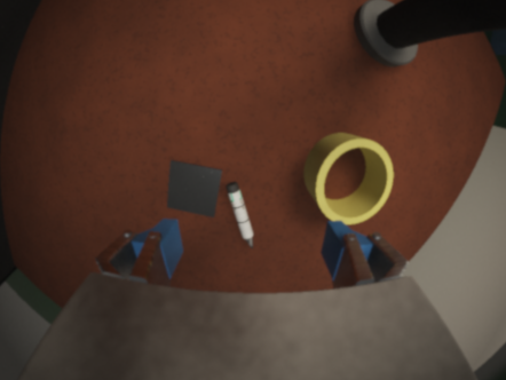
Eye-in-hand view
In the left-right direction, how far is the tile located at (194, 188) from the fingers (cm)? left by 7cm
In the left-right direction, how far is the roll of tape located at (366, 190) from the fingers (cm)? right by 14cm
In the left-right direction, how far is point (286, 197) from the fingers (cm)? right by 4cm
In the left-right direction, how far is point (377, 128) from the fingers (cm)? right by 15cm
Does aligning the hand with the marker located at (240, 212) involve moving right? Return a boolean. false
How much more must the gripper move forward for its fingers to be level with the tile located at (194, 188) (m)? ~0.13m
